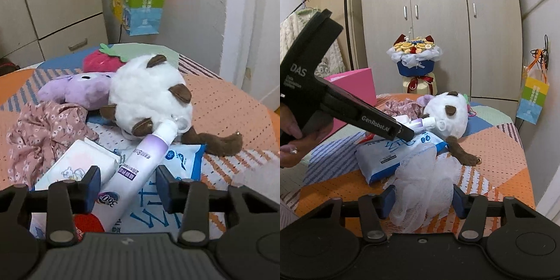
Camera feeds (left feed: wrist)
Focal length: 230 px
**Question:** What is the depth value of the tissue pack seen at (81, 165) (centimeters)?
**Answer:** 17.1 cm

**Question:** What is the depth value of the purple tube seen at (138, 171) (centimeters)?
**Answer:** 15.6 cm

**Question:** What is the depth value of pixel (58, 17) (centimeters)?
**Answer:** 80.9 cm

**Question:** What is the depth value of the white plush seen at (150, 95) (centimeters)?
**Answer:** 18.0 cm

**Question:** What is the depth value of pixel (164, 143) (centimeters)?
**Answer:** 16.8 cm

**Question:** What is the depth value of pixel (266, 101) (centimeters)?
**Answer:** 92.0 cm

